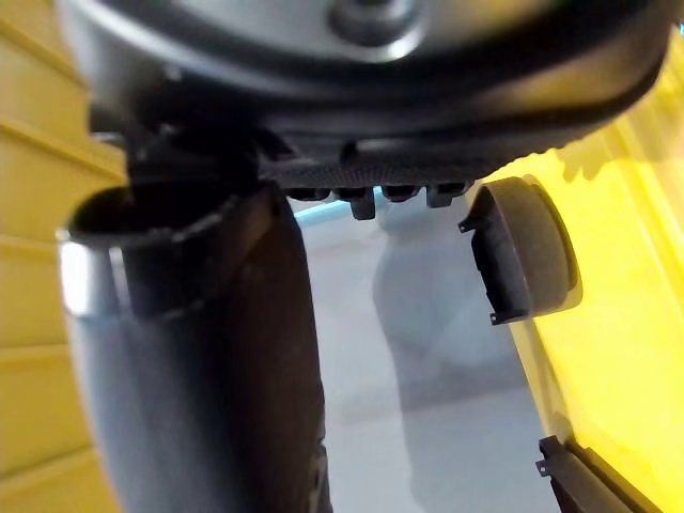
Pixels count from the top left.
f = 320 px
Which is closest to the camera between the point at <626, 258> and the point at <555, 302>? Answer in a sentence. Of the point at <626, 258> and the point at <555, 302>, the one in front from the camera's view is the point at <626, 258>.
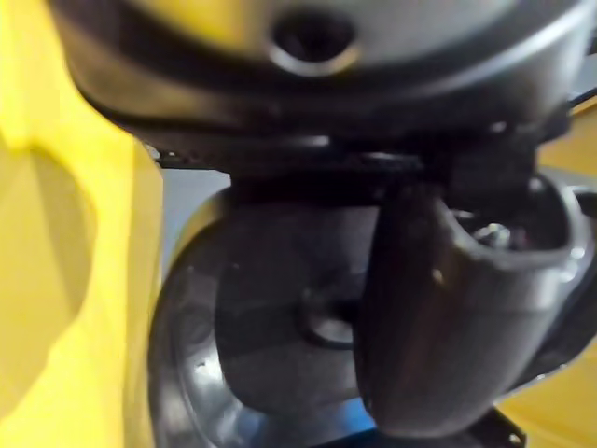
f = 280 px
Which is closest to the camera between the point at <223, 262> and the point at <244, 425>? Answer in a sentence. Of the point at <223, 262> and the point at <244, 425>, the one in front from the camera's view is the point at <223, 262>.
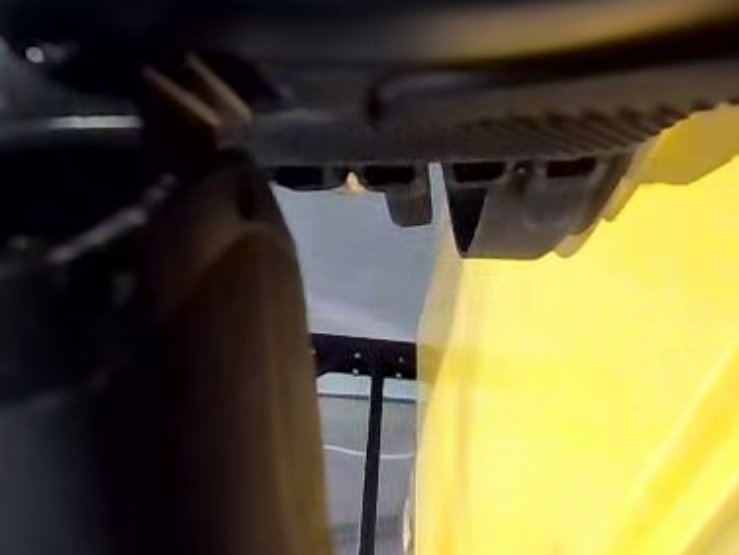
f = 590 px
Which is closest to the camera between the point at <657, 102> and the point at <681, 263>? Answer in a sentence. Of the point at <657, 102> and the point at <681, 263>, the one in front from the camera's view is the point at <657, 102>.
